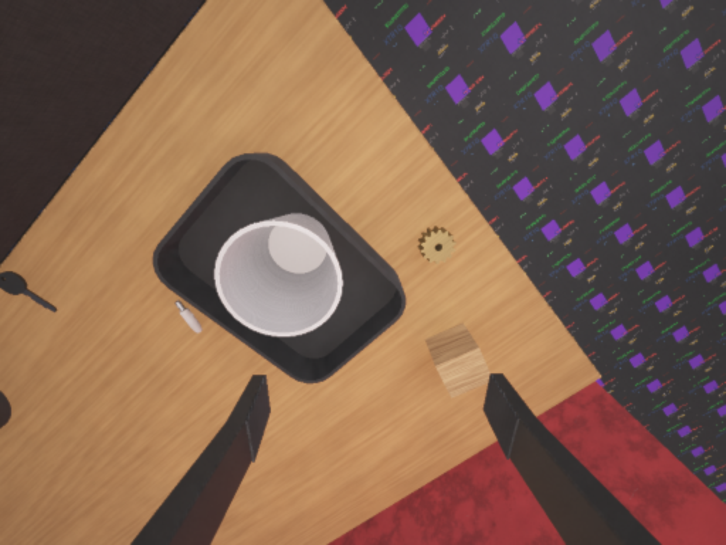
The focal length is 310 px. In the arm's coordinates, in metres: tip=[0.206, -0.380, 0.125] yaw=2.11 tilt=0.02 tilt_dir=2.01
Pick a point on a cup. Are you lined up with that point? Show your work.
Cup: at (280, 276)
Going straight down, the gripper lands at: (361, 254)
Error right in the picture ≈ -0.075 m
Error up in the picture ≈ -0.014 m
Picture right, in the arm's axes = (cos(yaw), sin(yaw)) = (cos(2.11), sin(2.11)) = (-0.513, 0.858)
Picture up, in the arm's axes = (-sin(yaw), cos(yaw)) = (-0.858, -0.513)
Move = error right × picture right + error up × picture up = -0.075 × (-0.513, 0.858) + (-0.014) × (-0.858, -0.513) = (0.050, -0.057) m
New position = tip + move = (0.206, -0.380) + (0.050, -0.057) = (0.256, -0.437) m
Length of the move = √(0.050² + (-0.057)²) = 0.076 m
Lined up (within 0.02 m)? 0.076 ≥ 0.02, so no
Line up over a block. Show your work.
Block: at (458, 359)
Going straight down, the gripper lands at: (361, 254)
Error right in the picture ≈ 0.093 m
Error up in the picture ≈ -0.092 m
Picture right, in the arm's axes = (cos(yaw), sin(yaw)) = (cos(2.11), sin(2.11)) = (-0.513, 0.858)
Picture up, in the arm's axes = (-sin(yaw), cos(yaw)) = (-0.858, -0.513)
Move = error right × picture right + error up × picture up = 0.093 × (-0.513, 0.858) + (-0.092) × (-0.858, -0.513) = (0.031, 0.127) m
New position = tip + move = (0.206, -0.380) + (0.031, 0.127) = (0.237, -0.253) m
Length of the move = √(0.031² + 0.127²) = 0.131 m
Already lined up (within 0.02 m)? 0.131 ≥ 0.02, so no
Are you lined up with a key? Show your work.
Key: at (20, 287)
Going straight down, the gripper lands at: (361, 254)
Error right in the picture ≈ -0.324 m
Error up in the picture ≈ -0.032 m
Picture right, in the arm's axes = (cos(yaw), sin(yaw)) = (cos(2.11), sin(2.11)) = (-0.513, 0.858)
Picture up, in the arm's axes = (-sin(yaw), cos(yaw)) = (-0.858, -0.513)
Move = error right × picture right + error up × picture up = -0.324 × (-0.513, 0.858) + (-0.032) × (-0.858, -0.513) = (0.194, -0.262) m
New position = tip + move = (0.206, -0.380) + (0.194, -0.262) = (0.400, -0.642) m
Length of the move = √(0.194² + (-0.262)²) = 0.326 m
Lined up (within 0.02 m)? 0.326 ≥ 0.02, so no
